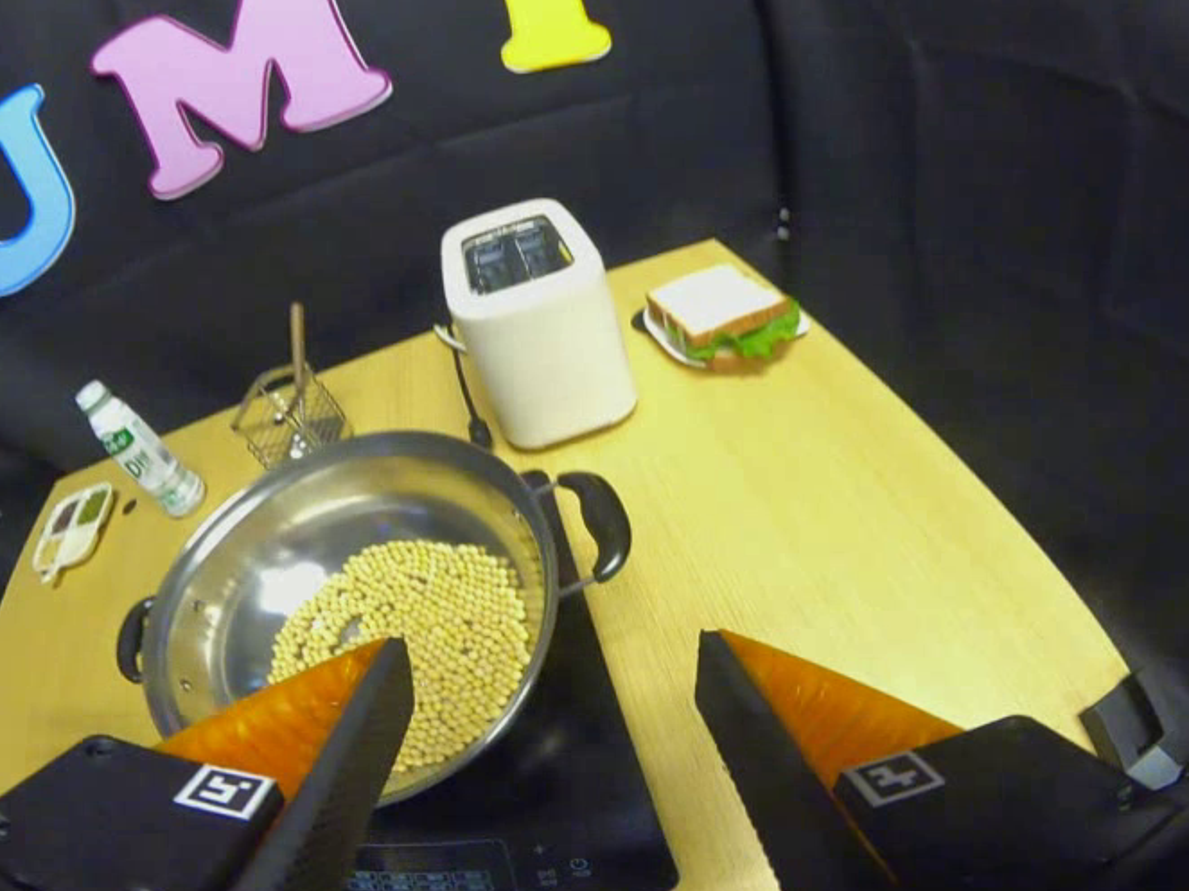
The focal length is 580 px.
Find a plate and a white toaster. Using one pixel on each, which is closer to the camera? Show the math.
Plate: pixel (654, 329), depth ≈ 58.4 cm
White toaster: pixel (537, 331), depth ≈ 42.5 cm
Depths: 42.5 < 58.4
Closer: white toaster
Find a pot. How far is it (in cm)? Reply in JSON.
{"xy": [291, 546], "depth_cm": 38.4}
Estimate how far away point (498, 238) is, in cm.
53.1
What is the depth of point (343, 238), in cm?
75.7
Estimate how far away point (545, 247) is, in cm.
48.5
